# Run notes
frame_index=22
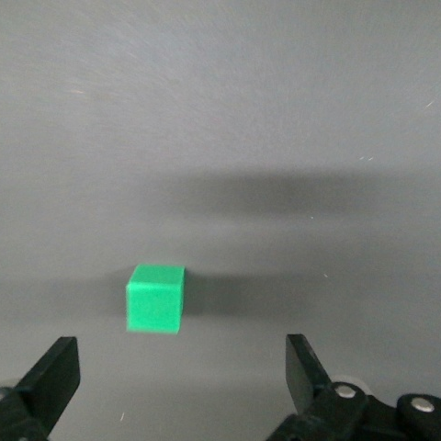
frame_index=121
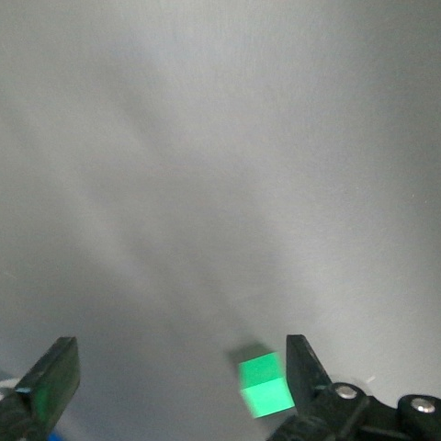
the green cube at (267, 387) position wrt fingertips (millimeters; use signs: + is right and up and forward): (+63, -91, +136)
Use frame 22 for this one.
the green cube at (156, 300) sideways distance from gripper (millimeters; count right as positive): -22
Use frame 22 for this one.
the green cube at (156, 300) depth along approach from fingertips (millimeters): 69
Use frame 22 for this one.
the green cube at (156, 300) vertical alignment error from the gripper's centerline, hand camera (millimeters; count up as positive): +7
